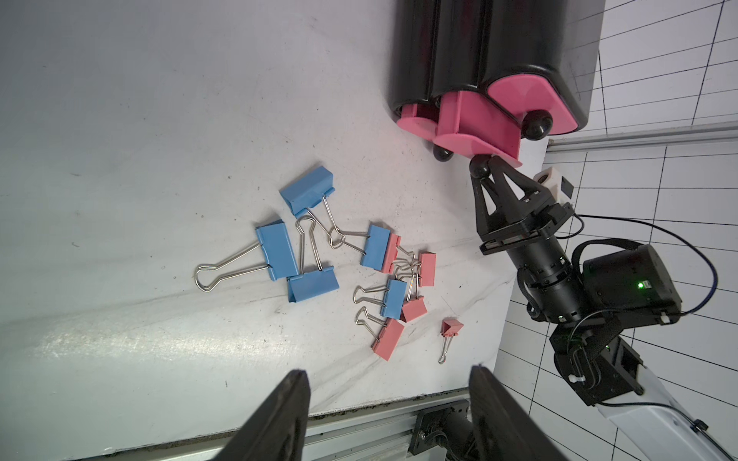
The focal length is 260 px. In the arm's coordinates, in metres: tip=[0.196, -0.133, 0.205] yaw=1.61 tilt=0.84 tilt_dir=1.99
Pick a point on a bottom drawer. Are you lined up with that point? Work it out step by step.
Bottom drawer: at (416, 124)
Going straight down, the gripper lands at: (224, 264)
Gap right in the picture ≈ 0.218 m
Gap up in the picture ≈ 0.130 m
Picture right, in the arm's axes = (cos(yaw), sin(yaw)) = (cos(1.61), sin(1.61)) = (-0.039, 0.999)
Picture up, in the arm's axes = (-sin(yaw), cos(yaw)) = (-0.999, -0.039)
Move = gap right × picture right + gap up × picture up = 0.218 × (-0.039, 0.999) + 0.130 × (-0.999, -0.039) = (-0.138, 0.213) m
Goal = tip + move = (0.196, -0.133) + (-0.138, 0.213) = (0.058, 0.080) m
Length of the move = √((-0.138)² + 0.213²) = 0.254 m
Lined up (within 0.02 m)? 0.254 ≥ 0.02, so no
